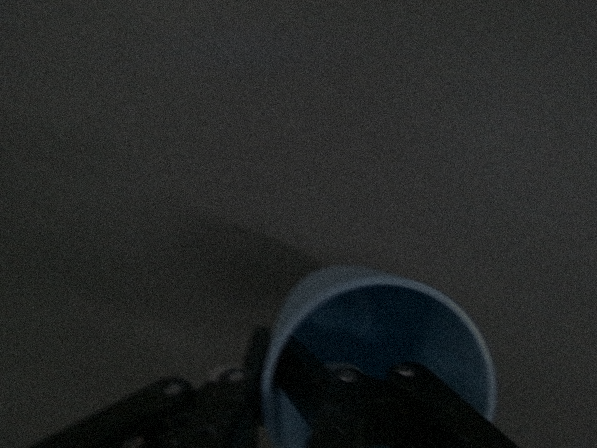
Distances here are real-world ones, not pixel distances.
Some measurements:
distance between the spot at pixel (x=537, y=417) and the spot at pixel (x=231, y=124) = 32.7 cm
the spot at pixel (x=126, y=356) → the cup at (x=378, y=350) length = 17.1 cm
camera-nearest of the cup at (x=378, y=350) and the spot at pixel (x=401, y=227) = The cup at (x=378, y=350)
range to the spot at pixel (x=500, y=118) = 22.7 cm
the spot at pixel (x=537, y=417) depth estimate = 29.1 cm
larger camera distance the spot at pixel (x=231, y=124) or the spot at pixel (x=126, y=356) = The spot at pixel (x=126, y=356)
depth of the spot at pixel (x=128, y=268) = 23.3 cm
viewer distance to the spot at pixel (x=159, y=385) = 11.1 cm
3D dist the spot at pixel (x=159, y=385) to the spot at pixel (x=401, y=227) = 17.7 cm
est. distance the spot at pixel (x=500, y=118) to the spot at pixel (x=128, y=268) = 25.6 cm
